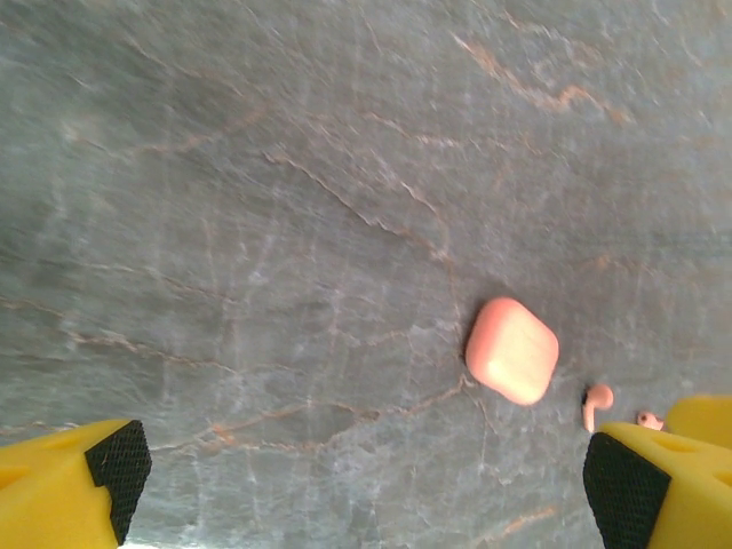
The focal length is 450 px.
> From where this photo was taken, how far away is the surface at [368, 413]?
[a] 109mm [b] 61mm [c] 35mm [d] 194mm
d
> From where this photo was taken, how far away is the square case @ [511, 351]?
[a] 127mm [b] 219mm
b
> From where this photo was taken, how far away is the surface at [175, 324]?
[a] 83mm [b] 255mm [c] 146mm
c
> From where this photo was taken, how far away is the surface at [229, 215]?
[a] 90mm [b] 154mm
b
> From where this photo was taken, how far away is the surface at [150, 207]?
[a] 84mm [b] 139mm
b
